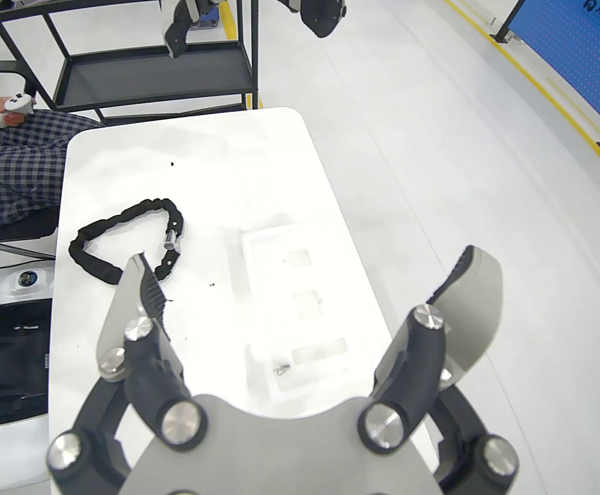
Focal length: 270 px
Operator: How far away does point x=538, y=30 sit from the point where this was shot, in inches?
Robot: Roughly 84.1 in
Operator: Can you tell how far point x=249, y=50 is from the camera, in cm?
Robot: Roughly 161.7 cm
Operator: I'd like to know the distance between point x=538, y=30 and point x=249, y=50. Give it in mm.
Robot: Roughly 2598 mm
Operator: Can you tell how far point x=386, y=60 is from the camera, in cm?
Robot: Roughly 198.8 cm
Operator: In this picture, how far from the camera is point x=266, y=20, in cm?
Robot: Roughly 200.2 cm
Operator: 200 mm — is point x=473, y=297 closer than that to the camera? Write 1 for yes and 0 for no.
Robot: 1
